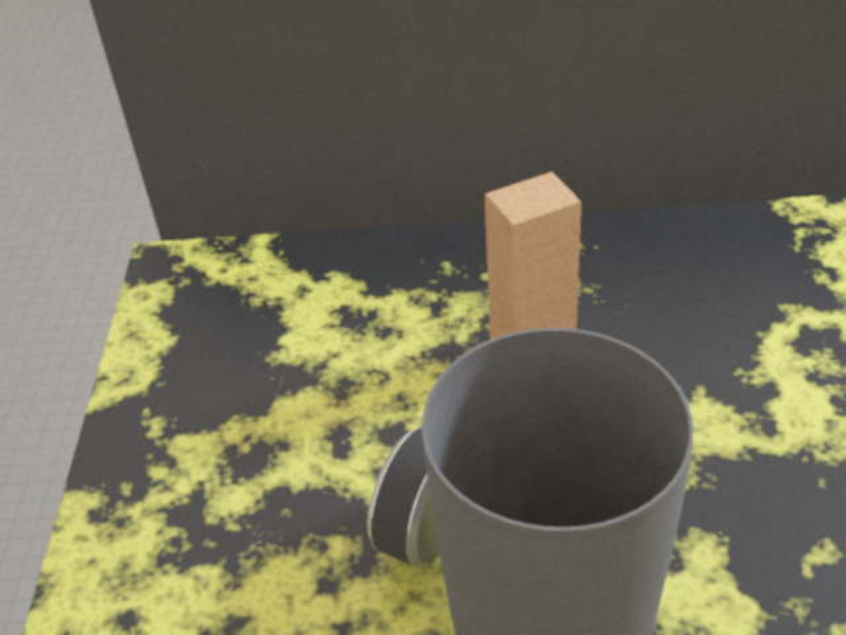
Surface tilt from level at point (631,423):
88 degrees
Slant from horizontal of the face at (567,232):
90 degrees
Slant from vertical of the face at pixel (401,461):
78 degrees
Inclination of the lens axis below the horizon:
42 degrees
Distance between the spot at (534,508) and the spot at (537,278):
16.3 centimeters
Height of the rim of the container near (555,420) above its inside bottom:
17.3 centimeters
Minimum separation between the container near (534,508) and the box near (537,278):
13.1 centimeters
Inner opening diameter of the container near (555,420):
13.4 centimeters
